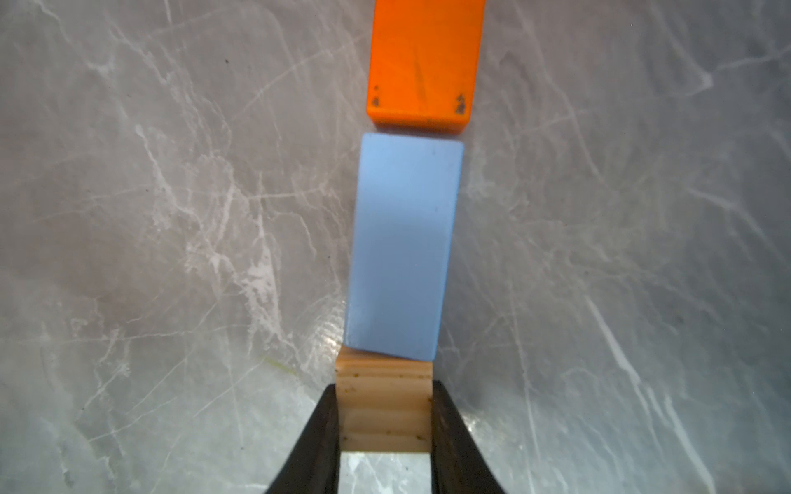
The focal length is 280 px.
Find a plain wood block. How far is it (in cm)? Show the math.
Location: (383, 411)
Opposite edges: (382, 452), (384, 355)
Apparent span = √((384 − 382)² + (452 − 355)²) = 97 px
Physical span ≈ 2.8 cm
Depth = focal length × physical span ÷ apparent span = 280 × 2.8 ÷ 97 = 8.1 cm
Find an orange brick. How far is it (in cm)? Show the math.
Location: (423, 60)
Opposite edges: (371, 57), (477, 67)
Apparent span = √((477 − 371)² + (67 − 57)²) = 106 px
Physical span ≈ 2.8 cm
Depth = focal length × physical span ÷ apparent span = 280 × 2.8 ÷ 106 = 7.4 cm
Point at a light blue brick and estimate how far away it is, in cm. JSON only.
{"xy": [404, 248], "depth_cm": 7.9}
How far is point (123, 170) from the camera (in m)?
0.103
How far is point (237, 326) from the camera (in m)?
0.105
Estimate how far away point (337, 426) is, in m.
0.083
